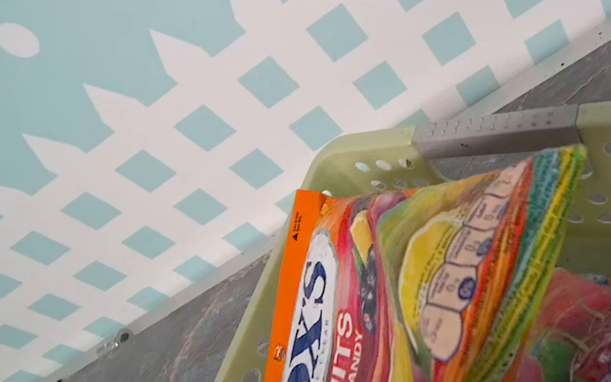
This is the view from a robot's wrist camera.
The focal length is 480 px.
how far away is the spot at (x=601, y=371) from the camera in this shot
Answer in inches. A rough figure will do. 5 inches
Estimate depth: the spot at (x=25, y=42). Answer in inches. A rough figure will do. 14 inches
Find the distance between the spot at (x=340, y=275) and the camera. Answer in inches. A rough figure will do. 7 inches
